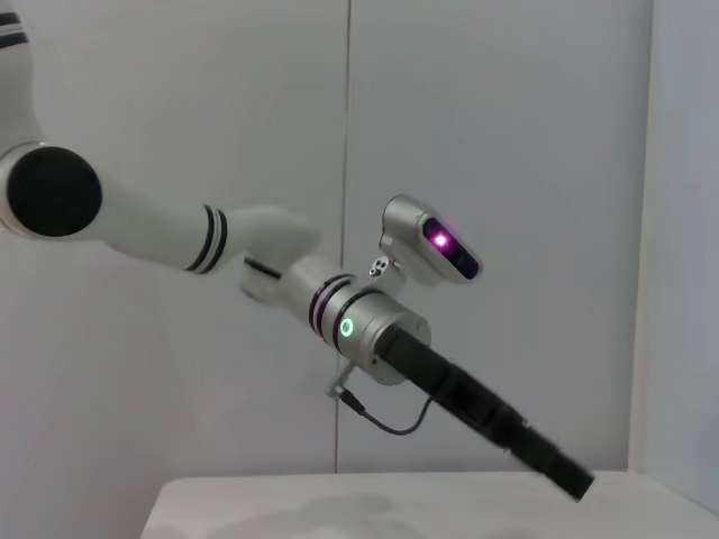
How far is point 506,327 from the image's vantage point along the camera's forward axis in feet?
2.75

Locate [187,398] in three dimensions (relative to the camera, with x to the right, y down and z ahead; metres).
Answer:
(-0.207, 0.146, 0.785)

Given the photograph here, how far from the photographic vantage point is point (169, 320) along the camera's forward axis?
77.6cm

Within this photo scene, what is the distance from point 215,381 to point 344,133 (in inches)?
12.76

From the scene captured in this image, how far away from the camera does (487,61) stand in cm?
80.5

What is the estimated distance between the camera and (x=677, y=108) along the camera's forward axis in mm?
799

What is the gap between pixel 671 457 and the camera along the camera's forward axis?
0.78 meters

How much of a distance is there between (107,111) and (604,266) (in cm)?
61.4

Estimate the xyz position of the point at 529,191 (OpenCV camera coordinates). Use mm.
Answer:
(198, -98, 831)

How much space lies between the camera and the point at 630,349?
2.832 ft

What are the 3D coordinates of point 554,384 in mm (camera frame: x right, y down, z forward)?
(234, 141, 852)

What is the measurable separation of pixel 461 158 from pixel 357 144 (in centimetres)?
12.6

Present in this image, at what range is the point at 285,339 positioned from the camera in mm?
797

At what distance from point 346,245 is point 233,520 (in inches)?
12.66

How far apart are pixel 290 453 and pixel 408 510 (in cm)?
17.3

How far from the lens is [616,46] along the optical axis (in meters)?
0.83

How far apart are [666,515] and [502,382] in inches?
8.91

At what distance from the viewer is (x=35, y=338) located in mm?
756
